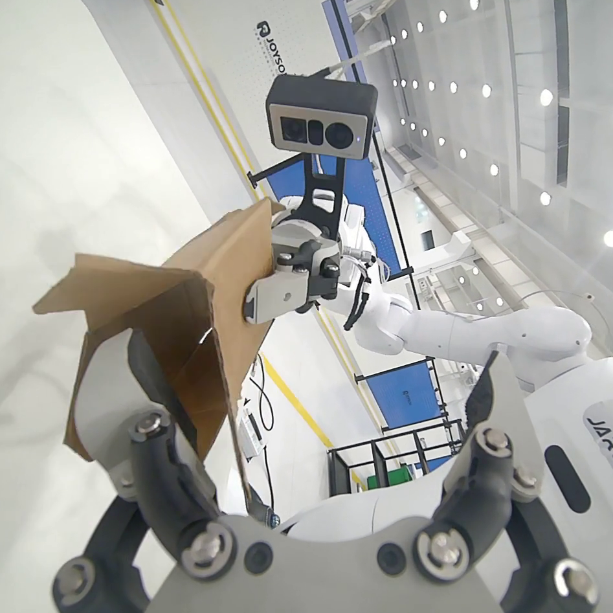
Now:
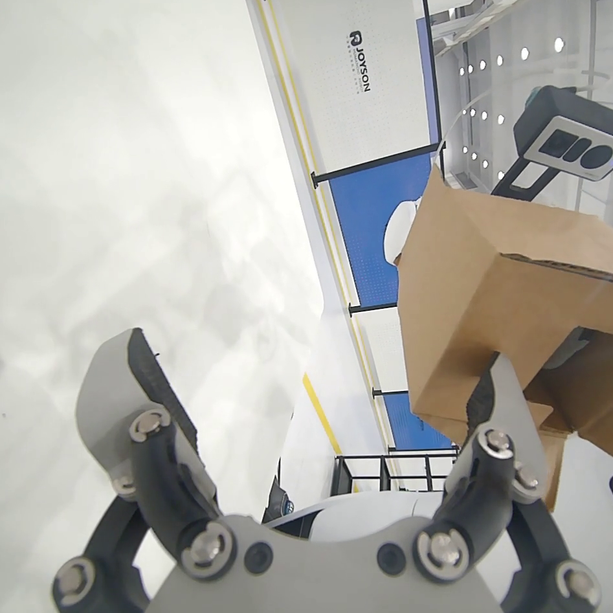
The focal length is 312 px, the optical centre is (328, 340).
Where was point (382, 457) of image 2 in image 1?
[374, 442]
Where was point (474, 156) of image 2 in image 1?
[412, 126]
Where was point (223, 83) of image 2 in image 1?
[76, 121]
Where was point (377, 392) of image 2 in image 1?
[359, 377]
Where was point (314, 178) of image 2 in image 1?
[252, 178]
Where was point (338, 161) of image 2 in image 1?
[271, 157]
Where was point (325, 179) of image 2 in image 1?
[263, 177]
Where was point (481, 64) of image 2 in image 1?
[403, 33]
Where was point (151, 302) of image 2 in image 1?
[9, 387]
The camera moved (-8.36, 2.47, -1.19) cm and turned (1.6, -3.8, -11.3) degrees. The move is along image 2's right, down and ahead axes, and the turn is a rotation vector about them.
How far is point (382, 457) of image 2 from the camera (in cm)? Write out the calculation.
Match in image 1: (374, 442)
Lens distortion: small
Without the rotation = (374, 442) rotated by (-1.6, 3.8, 11.3) degrees = (374, 462)
Shift in x = 374 - 382 = -8 px, too small to triangulate
Depth ≈ 243.8 cm
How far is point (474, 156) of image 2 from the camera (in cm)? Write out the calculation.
Match in image 1: (412, 126)
Lens distortion: small
Without the rotation = (412, 126) rotated by (-1.6, 3.8, 11.3) degrees = (473, 156)
Shift in x = 473 - 474 = -1 px, too small to triangulate
Depth ≈ 492.6 cm
